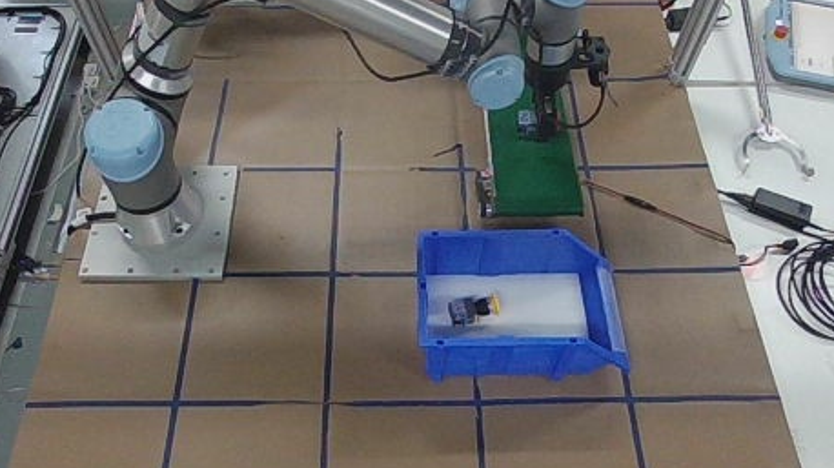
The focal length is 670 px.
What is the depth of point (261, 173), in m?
1.296
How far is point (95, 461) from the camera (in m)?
1.019
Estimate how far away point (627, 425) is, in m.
1.039
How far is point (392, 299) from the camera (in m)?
1.154
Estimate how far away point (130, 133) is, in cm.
102.8
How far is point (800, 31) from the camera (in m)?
1.550
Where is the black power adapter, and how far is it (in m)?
(763, 203), 1.326 m
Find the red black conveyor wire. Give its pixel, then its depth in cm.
(641, 203), 124.1 cm
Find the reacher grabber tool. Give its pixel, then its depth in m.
(767, 133), 1.421 m
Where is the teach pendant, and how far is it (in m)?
(813, 42), 1.528 m
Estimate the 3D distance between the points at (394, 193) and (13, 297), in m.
1.445
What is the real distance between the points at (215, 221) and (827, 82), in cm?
133.9
